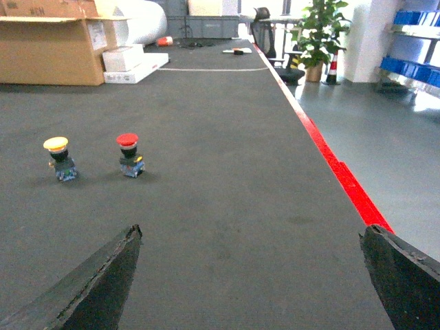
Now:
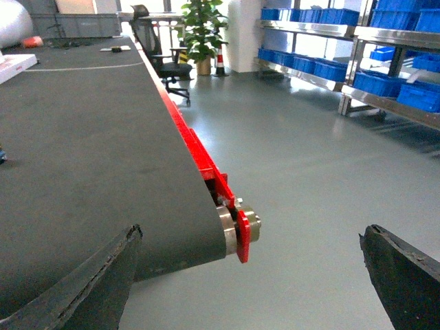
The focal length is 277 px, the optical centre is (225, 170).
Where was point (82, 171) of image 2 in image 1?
[221, 203]
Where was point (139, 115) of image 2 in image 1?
[274, 133]
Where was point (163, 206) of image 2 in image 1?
[333, 289]
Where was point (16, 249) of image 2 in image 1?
[157, 311]
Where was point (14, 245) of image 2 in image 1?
[154, 303]
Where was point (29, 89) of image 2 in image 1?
[162, 88]
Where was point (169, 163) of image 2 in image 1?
[325, 212]
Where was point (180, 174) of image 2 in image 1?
[345, 236]
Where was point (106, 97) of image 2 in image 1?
[235, 106]
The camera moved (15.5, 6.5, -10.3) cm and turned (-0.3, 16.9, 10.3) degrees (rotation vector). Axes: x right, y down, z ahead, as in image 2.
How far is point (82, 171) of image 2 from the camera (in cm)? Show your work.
Same point in image 1: (221, 203)
Lens distortion: small
Corrected for the turn = (221, 203) rotated by (0.3, -16.9, -10.3) degrees = (143, 211)
Disparity in x = 143 − 82 = 61 px
Pixels from centre = 143 − 225 = -82 px
Depth = (focal length × move right − pixels from centre × move ahead) ÷ disparity = (277 × 15.5 − (-82) × (-10.3)) ÷ 61 = (4293.5 − 844.6) ÷ 61 = 3448.9 ÷ 61 = 56.5 cm
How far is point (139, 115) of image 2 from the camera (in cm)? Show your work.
Same point in image 1: (274, 133)
Lens distortion: small
Corrected for the turn = (274, 133) rotated by (0.3, -16.9, -10.3) degrees = (185, 131)
Disparity in x = 185 − 139 = 46 px
Pixels from centre = 185 − 225 = -40 px
Depth = (focal length × move right − pixels from centre × move ahead) ÷ disparity = (277 × 15.5 − (-40) × (-10.3)) ÷ 46 = (4293.5 − 412) ÷ 46 = 3881.5 ÷ 46 = 84.4 cm
